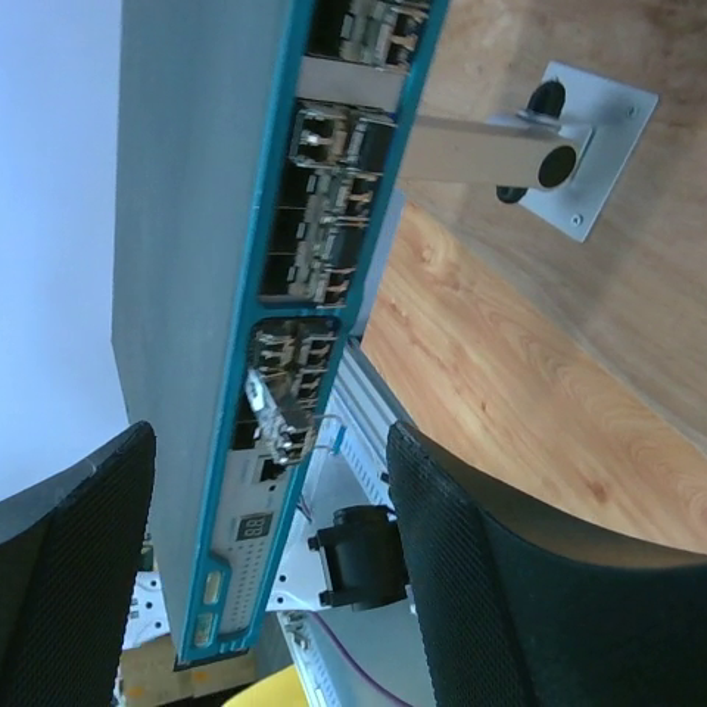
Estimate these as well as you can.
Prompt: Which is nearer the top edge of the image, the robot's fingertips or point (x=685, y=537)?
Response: The robot's fingertips.

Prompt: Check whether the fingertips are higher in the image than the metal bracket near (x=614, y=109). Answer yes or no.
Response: No.

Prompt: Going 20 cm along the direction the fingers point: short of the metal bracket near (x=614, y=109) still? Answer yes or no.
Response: Yes.

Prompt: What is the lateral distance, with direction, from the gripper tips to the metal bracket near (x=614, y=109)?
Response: 22.8 cm to the right.

